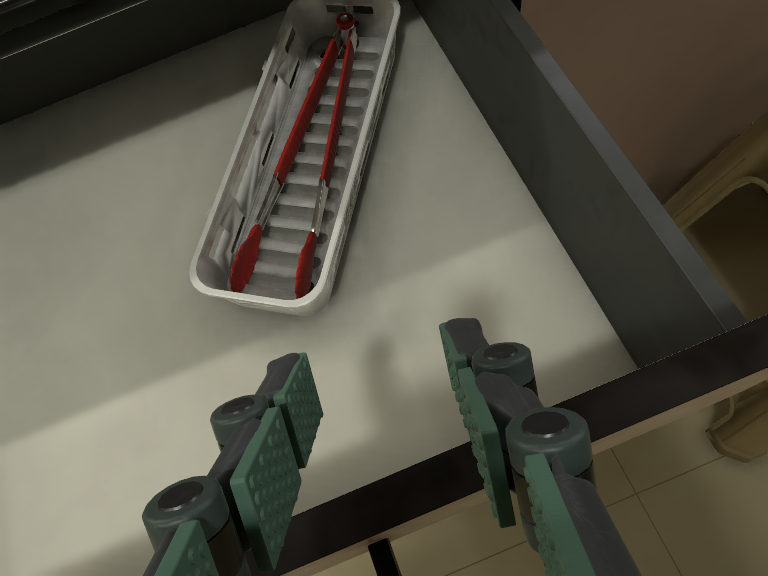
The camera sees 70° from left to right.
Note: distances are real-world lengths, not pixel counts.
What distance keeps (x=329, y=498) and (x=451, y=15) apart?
403 mm

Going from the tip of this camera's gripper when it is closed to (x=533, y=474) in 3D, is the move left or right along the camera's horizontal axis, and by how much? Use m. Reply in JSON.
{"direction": "right", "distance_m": 0.028}

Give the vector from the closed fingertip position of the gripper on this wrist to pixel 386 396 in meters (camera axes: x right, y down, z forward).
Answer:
(0.003, 0.042, 0.213)

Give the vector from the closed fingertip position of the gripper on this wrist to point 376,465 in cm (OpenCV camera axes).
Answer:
(-0.3, 8.4, 19.5)

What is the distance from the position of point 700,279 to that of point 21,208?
54.2 centimetres

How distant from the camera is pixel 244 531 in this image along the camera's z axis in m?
0.127

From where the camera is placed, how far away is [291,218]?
0.442m

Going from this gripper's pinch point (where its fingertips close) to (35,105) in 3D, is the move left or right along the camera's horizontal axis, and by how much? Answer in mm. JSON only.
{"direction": "left", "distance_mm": 341}

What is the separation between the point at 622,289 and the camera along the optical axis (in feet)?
1.185

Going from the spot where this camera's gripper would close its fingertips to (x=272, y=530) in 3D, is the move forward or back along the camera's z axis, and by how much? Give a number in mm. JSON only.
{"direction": "back", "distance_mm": 45}

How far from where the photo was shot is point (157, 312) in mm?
432

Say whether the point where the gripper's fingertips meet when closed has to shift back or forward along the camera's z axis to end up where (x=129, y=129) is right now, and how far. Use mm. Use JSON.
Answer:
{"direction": "forward", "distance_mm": 347}

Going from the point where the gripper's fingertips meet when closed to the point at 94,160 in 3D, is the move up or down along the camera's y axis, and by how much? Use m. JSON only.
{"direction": "up", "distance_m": 0.151}

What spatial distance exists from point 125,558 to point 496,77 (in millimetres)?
439

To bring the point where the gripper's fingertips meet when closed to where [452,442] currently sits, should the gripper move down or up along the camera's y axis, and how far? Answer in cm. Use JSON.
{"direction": "down", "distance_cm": 6.9}

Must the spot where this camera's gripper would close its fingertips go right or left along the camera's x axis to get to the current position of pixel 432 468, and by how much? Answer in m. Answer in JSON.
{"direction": "right", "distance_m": 0.020}

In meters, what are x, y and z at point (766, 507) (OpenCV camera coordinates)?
(0.596, 0.342, 0.853)

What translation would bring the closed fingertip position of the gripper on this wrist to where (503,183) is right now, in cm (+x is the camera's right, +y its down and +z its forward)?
(9.6, -11.6, 26.6)

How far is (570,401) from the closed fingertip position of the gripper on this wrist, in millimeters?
87

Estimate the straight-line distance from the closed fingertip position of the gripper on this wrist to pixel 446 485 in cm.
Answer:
6.3
